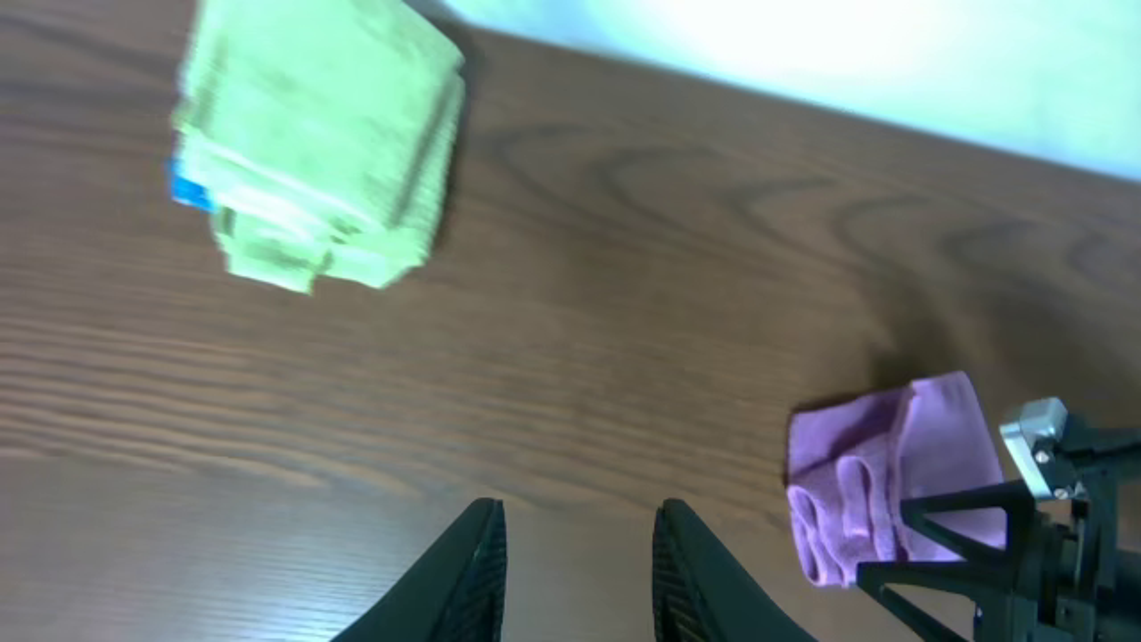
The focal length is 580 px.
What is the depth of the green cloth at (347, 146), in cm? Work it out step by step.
Physical size ≈ 15.2 cm
Opposite edges: (179, 146), (451, 146)
Size in the image = 451 − 179 = 272 px
Distance = focal length × physical size ÷ size in the image = 580 × 15.2 ÷ 272 = 32.4 cm
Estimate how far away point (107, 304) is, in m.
0.361
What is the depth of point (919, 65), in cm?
45.9
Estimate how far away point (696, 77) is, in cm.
48.2
